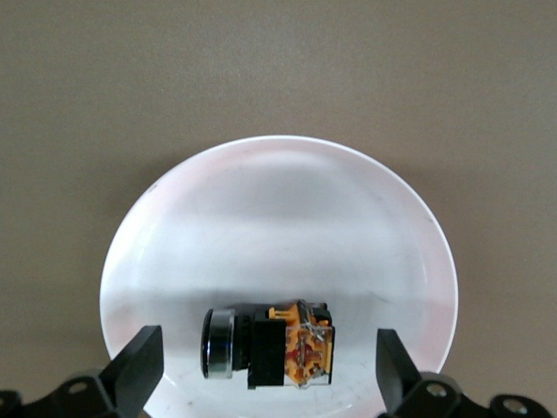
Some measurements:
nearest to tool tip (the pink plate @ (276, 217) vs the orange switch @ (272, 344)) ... orange switch
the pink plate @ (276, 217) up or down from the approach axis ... up
